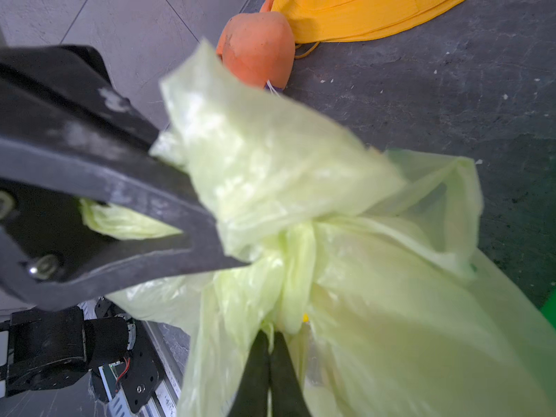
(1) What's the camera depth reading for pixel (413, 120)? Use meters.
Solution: 0.272
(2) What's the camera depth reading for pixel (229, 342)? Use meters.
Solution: 0.086
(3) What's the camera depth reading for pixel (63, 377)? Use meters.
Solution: 0.276
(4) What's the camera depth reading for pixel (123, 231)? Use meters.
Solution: 0.070
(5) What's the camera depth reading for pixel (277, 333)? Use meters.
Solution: 0.082
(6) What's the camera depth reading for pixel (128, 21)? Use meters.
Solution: 0.422
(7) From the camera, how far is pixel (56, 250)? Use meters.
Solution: 0.067
